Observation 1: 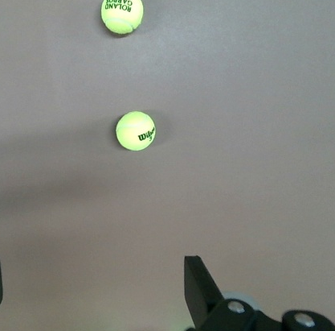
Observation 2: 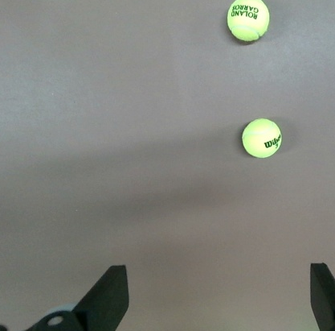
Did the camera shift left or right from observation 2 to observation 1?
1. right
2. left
1.
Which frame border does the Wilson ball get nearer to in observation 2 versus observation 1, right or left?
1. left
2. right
2.
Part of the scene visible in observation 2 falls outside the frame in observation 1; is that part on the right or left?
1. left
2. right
1.
